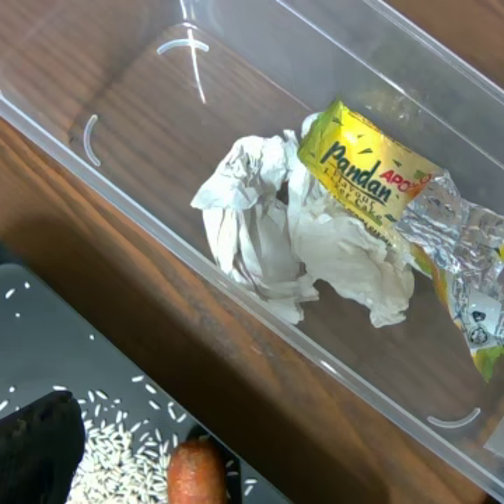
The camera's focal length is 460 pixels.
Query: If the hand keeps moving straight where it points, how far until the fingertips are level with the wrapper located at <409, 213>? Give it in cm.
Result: 14.5 centimetres along the approach axis.
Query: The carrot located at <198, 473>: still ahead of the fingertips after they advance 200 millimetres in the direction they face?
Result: no
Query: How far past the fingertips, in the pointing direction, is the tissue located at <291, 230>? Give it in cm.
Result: Roughly 14.7 centimetres.
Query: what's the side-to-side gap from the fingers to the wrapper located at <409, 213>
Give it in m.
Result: 0.059 metres right or so.
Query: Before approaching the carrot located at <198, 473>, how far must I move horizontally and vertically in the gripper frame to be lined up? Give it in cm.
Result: Shift 4.4 centimetres left and 11.3 centimetres down.
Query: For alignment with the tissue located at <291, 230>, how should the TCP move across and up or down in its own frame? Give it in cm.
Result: The gripper should go 0.1 centimetres left and 2.1 centimetres down.
